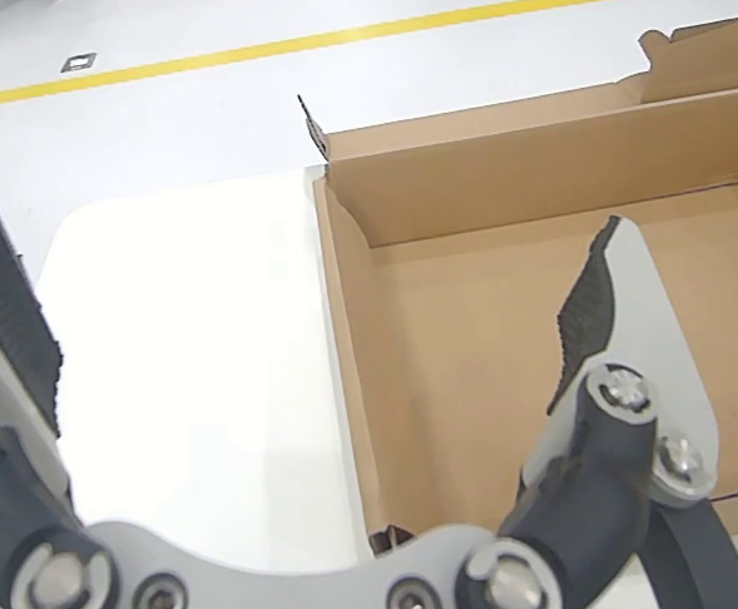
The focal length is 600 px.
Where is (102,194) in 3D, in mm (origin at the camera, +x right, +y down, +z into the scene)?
(-759, -301, 1611)

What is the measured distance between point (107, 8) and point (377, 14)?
1.249 metres

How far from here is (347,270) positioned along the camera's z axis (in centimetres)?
32.8

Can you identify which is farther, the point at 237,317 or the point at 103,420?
the point at 237,317

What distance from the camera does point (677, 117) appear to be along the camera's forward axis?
39.1 centimetres

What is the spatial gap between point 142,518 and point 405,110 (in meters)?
1.571

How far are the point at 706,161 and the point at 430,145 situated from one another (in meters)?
0.183

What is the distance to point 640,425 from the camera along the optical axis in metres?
0.084

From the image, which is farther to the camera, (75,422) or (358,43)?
(358,43)

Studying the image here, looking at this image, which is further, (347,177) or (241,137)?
(241,137)

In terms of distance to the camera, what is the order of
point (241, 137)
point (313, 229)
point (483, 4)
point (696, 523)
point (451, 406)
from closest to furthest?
1. point (696, 523)
2. point (451, 406)
3. point (313, 229)
4. point (241, 137)
5. point (483, 4)

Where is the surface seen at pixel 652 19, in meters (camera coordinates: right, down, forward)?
(0.925, -0.913, 1.907)

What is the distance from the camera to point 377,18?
81.48 inches

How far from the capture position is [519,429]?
0.327 m

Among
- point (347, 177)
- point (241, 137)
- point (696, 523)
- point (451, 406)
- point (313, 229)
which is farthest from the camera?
point (241, 137)

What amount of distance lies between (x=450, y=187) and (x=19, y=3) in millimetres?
3045

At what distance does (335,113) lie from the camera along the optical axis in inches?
68.78

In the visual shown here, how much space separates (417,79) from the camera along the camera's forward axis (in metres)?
1.809

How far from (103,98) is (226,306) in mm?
1847

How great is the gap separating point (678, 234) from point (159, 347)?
0.337 metres

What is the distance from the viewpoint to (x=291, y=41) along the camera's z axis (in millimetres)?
2018

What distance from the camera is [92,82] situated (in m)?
1.984

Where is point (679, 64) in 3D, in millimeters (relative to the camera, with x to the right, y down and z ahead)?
(241, -184, 463)
